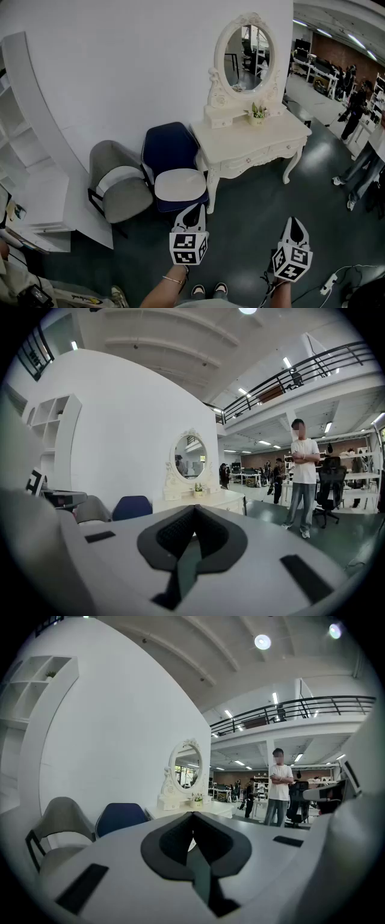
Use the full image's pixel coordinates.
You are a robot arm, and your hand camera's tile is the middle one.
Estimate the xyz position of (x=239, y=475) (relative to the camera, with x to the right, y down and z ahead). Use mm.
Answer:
(3108, 972, 5854)

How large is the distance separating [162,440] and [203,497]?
781mm

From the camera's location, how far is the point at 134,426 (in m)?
0.86

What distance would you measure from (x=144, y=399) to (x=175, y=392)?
0.46 meters

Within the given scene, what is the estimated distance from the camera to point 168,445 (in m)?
1.03

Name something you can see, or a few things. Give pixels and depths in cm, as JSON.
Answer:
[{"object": "table", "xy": [217, 498], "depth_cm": 89.6}]

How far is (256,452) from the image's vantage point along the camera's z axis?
18.298ft

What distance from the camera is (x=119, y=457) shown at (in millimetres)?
788

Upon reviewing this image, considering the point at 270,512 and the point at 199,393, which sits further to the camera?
the point at 199,393

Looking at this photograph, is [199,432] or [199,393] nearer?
[199,432]

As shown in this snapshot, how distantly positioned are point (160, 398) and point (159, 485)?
1.09 m

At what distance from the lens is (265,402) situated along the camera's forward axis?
6.156 ft

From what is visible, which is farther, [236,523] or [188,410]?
[188,410]

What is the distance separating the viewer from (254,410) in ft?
7.34

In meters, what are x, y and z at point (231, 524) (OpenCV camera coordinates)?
(0.030, 0.052, 0.063)

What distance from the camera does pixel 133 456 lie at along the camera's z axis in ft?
2.80

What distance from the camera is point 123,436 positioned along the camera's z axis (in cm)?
80.7

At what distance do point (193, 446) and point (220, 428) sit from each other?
259.8 centimetres
